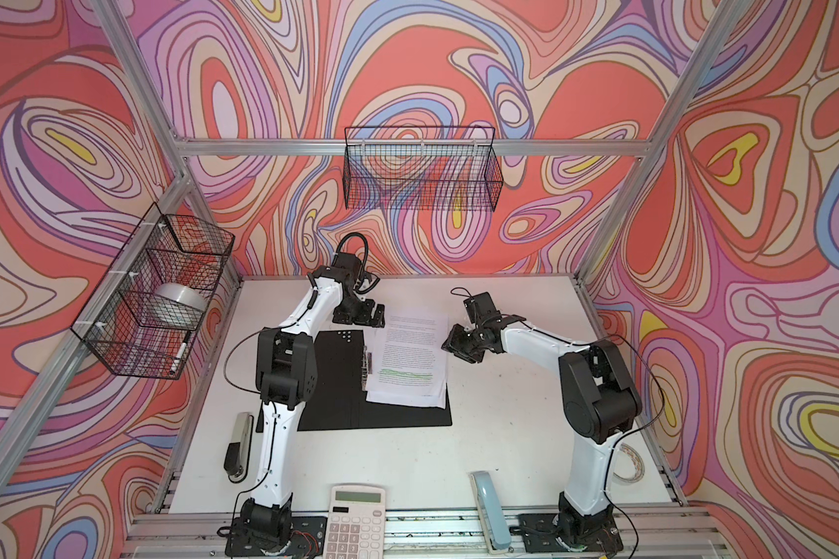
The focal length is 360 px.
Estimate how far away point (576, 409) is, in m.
0.551
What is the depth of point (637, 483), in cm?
80.3
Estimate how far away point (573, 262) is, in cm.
125.9
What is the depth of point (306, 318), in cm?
65.9
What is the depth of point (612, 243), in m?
1.125
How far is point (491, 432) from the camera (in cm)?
89.6
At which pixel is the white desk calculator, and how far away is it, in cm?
(357, 513), 75.5 cm
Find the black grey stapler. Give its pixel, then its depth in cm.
(235, 461), 79.7 cm
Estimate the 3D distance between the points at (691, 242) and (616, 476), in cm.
55.4
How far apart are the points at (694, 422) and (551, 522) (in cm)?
39.0
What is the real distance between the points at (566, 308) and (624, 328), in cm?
17.0
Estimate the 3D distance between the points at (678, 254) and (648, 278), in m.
0.107
